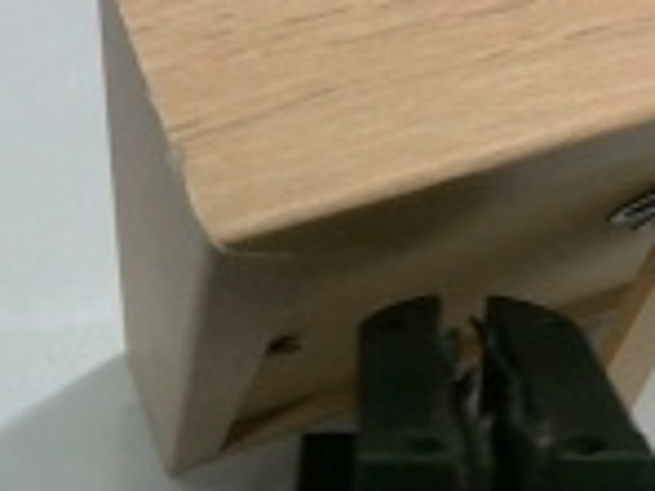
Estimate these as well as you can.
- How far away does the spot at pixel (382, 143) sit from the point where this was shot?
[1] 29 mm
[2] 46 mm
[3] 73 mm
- [3]
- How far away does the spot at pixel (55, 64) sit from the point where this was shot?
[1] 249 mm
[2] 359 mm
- [1]
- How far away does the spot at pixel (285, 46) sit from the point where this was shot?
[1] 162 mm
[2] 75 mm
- [2]
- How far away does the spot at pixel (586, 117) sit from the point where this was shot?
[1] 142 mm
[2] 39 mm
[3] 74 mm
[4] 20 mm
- [3]
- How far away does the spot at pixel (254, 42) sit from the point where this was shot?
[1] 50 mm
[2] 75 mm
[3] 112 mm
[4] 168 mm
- [2]
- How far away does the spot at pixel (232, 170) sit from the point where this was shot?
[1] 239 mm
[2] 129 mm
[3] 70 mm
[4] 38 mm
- [3]
